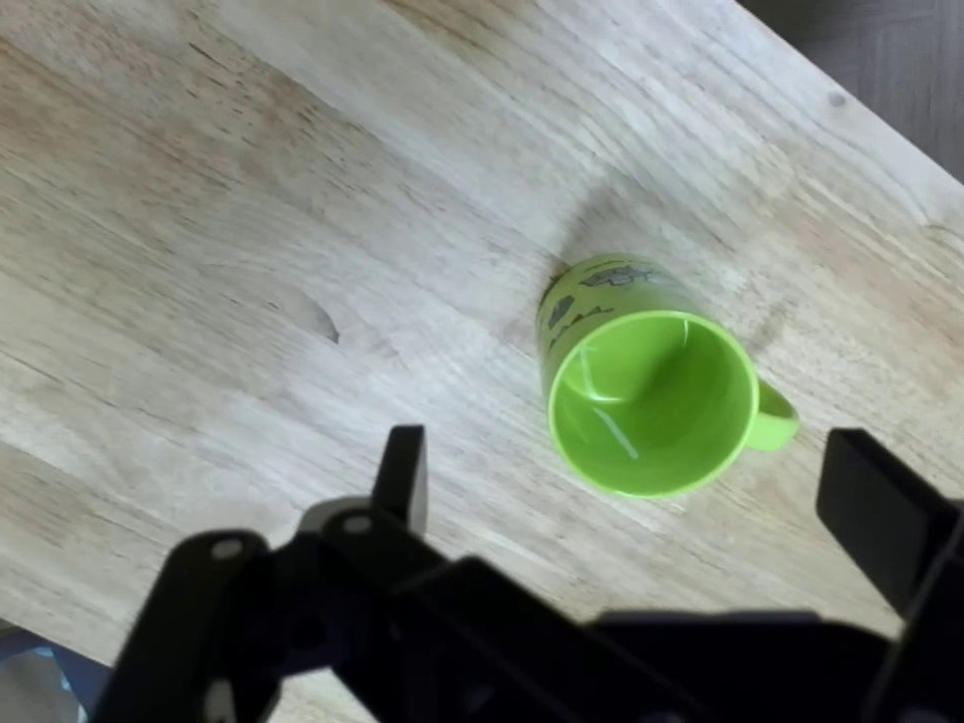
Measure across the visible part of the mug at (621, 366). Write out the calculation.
Physical span ≈ 12.0 cm
Edges: (551, 283), (714, 477)
Span in the image = √((714 - 551)² + (477 - 283)²) = 253 px
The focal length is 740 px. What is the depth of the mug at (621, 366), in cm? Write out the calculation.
Depth = focal length · physical span / span in the image = 740 · 12.0 / 253 = 35.1 cm
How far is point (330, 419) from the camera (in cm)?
40.7
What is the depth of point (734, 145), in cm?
35.2
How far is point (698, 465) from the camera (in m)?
0.319
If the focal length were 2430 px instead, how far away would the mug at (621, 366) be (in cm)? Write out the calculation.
Depth = focal length · physical span / span in the image = 2430 · 12.0 / 253 = 115.3 cm
